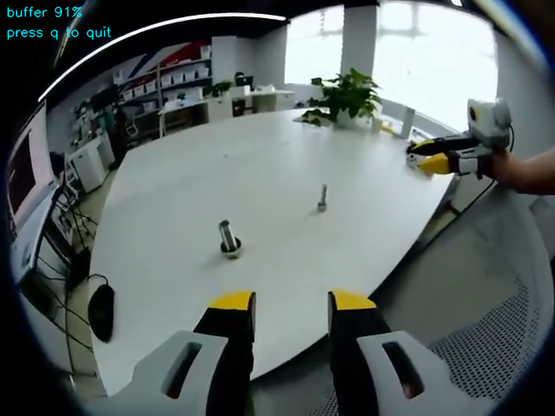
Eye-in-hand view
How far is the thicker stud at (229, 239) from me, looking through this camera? The scene depth at the thicker stud at (229, 239) is 26.7 cm.
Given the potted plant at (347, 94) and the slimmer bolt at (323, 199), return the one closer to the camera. Of the potted plant at (347, 94) and the slimmer bolt at (323, 199), the lower depth value goes to the slimmer bolt.
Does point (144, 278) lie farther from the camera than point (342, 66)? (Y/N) N
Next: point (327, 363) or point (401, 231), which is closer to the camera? Measured from the camera, the closer of point (327, 363) and point (401, 231) is point (327, 363).
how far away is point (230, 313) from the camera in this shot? The distance between the lens and point (230, 313) is 7.9 cm.
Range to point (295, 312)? Seen from the camera, point (295, 312) lies at a depth of 22.7 cm.
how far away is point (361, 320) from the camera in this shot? Along the camera's viewing axis, point (361, 320) is 7.2 cm out.
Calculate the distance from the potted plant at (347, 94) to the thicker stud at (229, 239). The thicker stud at (229, 239) lies at a distance from the potted plant at (347, 94) of about 88.3 cm.
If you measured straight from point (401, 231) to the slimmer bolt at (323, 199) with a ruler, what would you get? The distance from point (401, 231) to the slimmer bolt at (323, 199) is 19.3 cm.
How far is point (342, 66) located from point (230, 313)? The direct distance between point (342, 66) and point (230, 313) works out to 330.8 cm.
